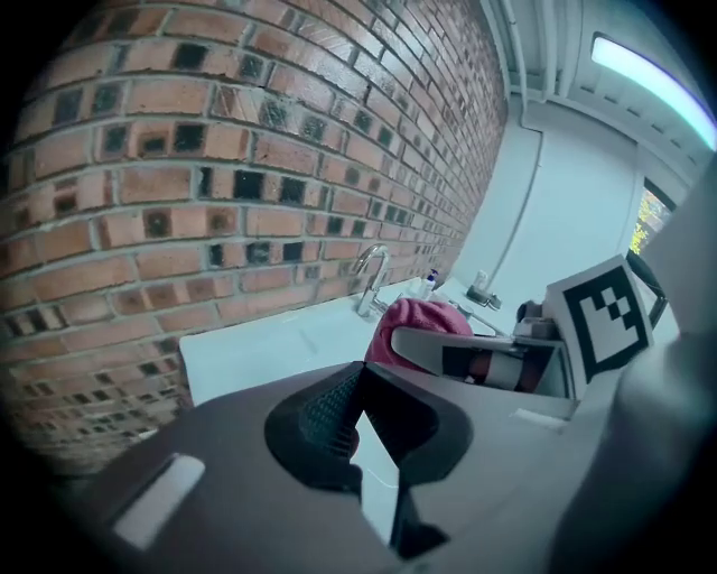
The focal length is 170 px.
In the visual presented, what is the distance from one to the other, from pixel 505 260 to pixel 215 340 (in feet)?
6.015

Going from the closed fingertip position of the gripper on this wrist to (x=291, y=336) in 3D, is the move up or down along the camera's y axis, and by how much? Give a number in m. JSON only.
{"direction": "down", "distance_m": 0.073}

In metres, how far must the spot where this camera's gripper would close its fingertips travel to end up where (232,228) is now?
0.288

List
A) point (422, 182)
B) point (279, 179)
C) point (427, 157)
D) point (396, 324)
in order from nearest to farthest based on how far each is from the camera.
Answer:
1. point (396, 324)
2. point (279, 179)
3. point (427, 157)
4. point (422, 182)

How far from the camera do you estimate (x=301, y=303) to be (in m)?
0.432

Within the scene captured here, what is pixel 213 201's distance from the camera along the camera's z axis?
0.619ft

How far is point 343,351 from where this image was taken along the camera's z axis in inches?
16.64

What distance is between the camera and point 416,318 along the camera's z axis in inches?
5.89

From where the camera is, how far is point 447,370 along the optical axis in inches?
4.06

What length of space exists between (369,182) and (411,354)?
1.279 ft

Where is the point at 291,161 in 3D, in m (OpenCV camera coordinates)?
(-0.116, -0.208, 0.237)

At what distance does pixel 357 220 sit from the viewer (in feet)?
1.363

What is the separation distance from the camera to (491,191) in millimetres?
1163

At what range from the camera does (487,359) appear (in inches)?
3.43

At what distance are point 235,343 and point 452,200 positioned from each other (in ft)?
3.373

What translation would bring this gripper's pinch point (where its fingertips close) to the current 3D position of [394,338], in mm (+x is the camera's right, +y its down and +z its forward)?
(22, -6, 34)

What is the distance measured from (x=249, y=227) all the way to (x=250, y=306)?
17.2 centimetres

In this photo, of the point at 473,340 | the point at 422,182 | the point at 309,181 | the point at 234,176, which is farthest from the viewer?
the point at 422,182

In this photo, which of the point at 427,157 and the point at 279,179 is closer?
the point at 279,179

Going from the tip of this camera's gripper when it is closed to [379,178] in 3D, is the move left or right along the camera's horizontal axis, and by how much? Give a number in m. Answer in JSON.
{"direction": "right", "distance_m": 0.039}

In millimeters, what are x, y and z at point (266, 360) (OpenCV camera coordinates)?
(-201, 161, 316)

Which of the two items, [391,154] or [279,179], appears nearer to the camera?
[279,179]

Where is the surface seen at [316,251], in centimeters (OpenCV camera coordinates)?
(-10.2, -7.7, 38.1)

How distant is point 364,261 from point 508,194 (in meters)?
1.609

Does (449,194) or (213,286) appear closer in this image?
(213,286)

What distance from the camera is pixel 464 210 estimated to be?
38.20 inches

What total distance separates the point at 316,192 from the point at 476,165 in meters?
1.056
